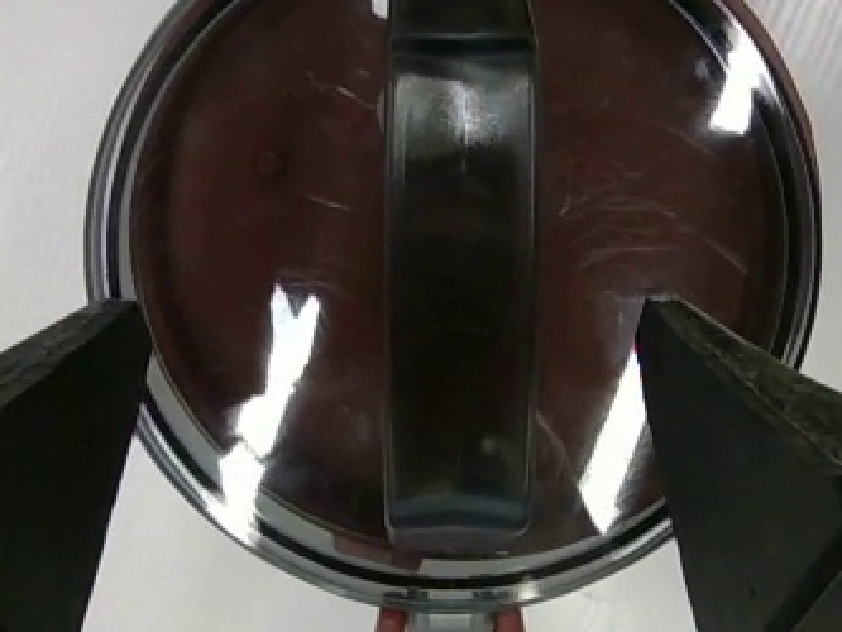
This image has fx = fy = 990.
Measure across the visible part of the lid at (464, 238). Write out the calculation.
Actual size: about 13.9 cm
Edge pixels: (99, 238), (815, 238)
Size in the image = 815 - 99 = 716 px
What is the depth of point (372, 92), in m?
0.193
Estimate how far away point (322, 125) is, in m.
0.195
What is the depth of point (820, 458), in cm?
8.5
